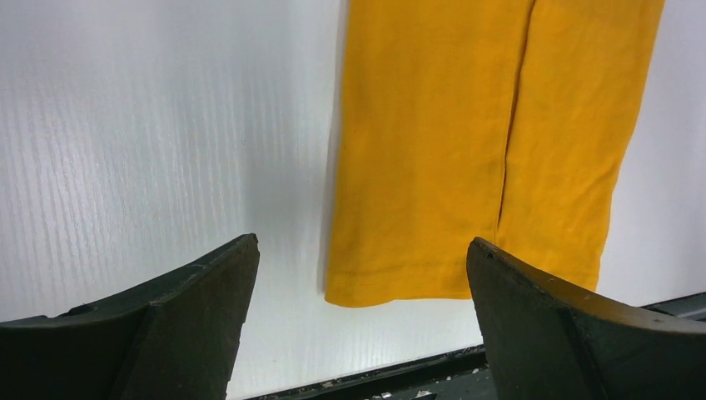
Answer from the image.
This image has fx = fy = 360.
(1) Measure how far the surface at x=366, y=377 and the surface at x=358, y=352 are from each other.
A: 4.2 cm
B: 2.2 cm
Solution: B
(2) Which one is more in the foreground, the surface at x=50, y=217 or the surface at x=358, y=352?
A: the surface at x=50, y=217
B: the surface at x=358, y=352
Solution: A
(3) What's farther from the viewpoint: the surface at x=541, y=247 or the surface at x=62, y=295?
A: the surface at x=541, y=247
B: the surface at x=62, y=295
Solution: A
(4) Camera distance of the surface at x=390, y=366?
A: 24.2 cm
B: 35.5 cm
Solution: A
